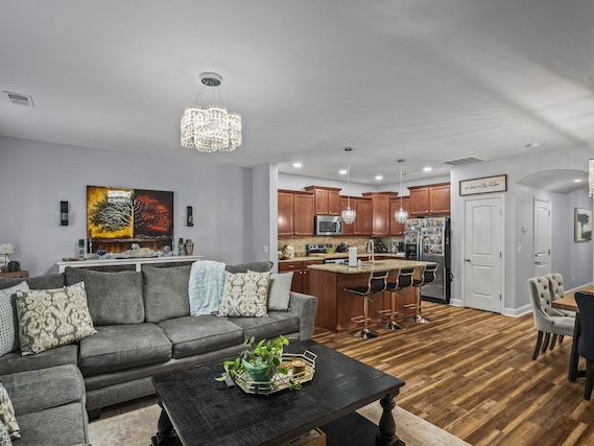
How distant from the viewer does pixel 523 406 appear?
2744mm

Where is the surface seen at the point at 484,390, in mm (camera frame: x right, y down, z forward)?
(1683, 1499, 3021)

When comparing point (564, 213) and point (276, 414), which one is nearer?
point (276, 414)

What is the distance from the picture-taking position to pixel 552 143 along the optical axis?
15.9ft

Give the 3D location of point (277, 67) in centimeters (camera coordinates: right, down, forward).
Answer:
(-16, -123, 261)

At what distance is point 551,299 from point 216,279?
3836 millimetres

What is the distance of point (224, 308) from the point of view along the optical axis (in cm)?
348

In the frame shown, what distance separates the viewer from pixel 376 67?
8.63ft

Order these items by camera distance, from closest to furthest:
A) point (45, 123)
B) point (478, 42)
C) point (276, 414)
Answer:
point (276, 414), point (478, 42), point (45, 123)

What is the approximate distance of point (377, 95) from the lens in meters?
3.18

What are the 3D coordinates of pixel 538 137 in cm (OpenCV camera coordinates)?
(323, -115, 453)

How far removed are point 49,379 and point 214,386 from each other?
1.03 metres

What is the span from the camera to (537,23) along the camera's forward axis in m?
2.08

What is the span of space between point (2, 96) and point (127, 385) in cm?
297

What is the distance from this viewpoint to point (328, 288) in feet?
15.9

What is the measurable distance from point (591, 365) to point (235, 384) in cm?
304

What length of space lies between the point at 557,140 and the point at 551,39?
10.1ft

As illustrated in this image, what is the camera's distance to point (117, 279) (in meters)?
3.22

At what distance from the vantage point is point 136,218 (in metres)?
5.41

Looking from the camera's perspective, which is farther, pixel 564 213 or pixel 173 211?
pixel 564 213

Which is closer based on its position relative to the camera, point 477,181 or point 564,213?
point 477,181

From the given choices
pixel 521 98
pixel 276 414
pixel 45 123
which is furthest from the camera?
pixel 45 123

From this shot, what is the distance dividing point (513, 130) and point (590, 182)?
1.02 m
